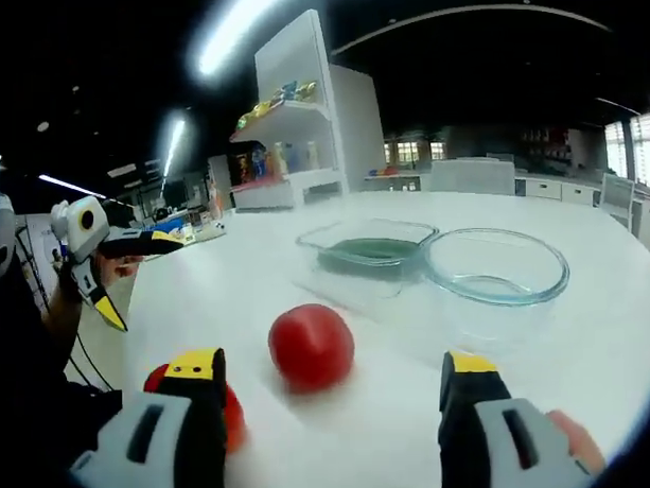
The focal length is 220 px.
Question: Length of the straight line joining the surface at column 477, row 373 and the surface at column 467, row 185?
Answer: 109.3 cm.

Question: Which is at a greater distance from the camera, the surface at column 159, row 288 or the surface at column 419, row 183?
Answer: The surface at column 419, row 183.

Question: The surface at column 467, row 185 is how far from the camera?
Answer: 89.8 cm.

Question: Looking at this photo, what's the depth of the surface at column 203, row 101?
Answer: 304.1 cm.

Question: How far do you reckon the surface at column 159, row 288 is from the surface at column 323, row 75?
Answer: 129.3 cm.

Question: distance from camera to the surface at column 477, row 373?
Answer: 6.5 cm.

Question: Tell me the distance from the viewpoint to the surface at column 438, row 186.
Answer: 102.8 cm.

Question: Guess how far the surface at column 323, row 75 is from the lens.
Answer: 102.9 cm.

